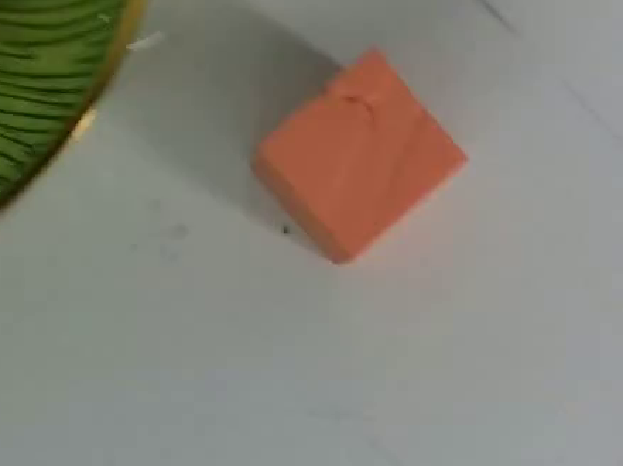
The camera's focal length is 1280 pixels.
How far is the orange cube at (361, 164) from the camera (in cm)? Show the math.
Actual size ≈ 3.4 cm
Endpoints: (307, 102), (405, 215)
Size in pixels = √((405 − 307)² + (215 − 102)²) = 150 px
Distance = focal length × actual size ÷ size in pixels = 1280 × 3.4 ÷ 150 = 29.0 cm
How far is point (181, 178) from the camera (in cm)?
32.3
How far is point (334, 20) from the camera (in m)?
0.326
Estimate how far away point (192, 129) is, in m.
0.324
